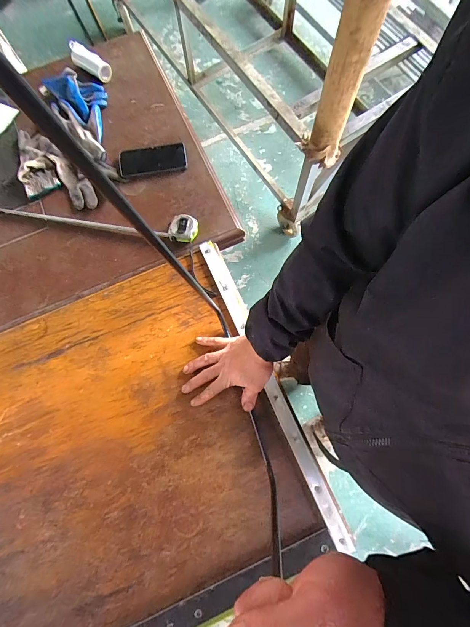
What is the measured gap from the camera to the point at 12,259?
692 mm

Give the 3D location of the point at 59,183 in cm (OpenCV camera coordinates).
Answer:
(-42.4, -31.4, 74.0)

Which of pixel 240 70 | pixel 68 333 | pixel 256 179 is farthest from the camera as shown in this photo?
pixel 256 179

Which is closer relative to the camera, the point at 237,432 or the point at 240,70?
the point at 237,432

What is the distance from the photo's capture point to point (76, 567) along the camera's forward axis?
54.6 centimetres

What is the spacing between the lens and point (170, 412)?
60.9cm

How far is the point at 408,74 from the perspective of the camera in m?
1.673

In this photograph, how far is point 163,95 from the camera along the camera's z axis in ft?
2.641

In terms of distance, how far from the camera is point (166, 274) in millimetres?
674

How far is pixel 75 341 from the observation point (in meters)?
0.648

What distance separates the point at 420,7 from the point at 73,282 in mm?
1943

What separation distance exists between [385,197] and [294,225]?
44.67 inches

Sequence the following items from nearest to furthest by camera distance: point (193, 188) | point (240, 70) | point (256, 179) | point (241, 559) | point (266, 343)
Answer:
point (266, 343), point (241, 559), point (193, 188), point (240, 70), point (256, 179)

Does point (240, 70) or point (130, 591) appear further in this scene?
point (240, 70)

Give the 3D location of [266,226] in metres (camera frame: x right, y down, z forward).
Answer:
(0.159, -0.441, 1.543)

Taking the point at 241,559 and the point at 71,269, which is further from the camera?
the point at 71,269

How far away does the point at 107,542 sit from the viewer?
21.82 inches

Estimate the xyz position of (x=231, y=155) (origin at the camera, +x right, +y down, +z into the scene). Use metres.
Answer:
(-0.020, -0.863, 1.668)

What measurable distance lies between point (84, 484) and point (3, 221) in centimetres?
61.6

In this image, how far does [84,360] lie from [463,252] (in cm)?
65.5

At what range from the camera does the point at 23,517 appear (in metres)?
0.570

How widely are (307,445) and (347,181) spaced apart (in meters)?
0.471

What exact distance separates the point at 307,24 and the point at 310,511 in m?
2.373
